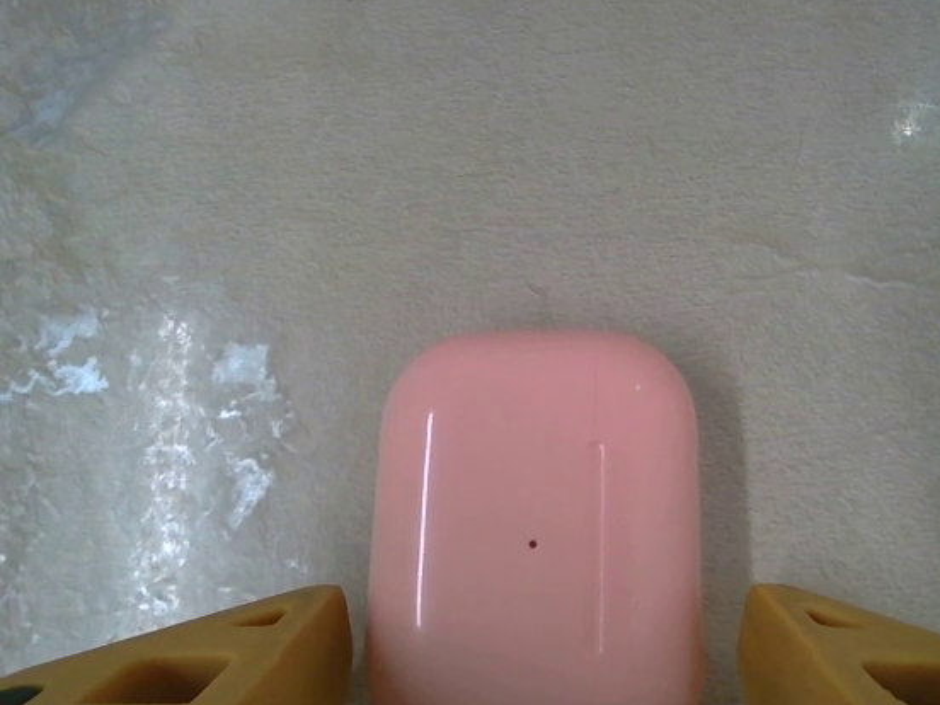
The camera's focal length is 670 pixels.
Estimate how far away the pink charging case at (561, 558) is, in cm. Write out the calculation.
Real size ≈ 4.3 cm
Opposite edges: (372, 558), (699, 558)
Size in the image = 699 - 372 = 327 px
Distance from the camera = focal length × real size / size in the image = 670 × 4.3 / 327 = 8.8 cm
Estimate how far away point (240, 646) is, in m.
0.073
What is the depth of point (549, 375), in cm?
9.0
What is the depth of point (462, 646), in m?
0.082
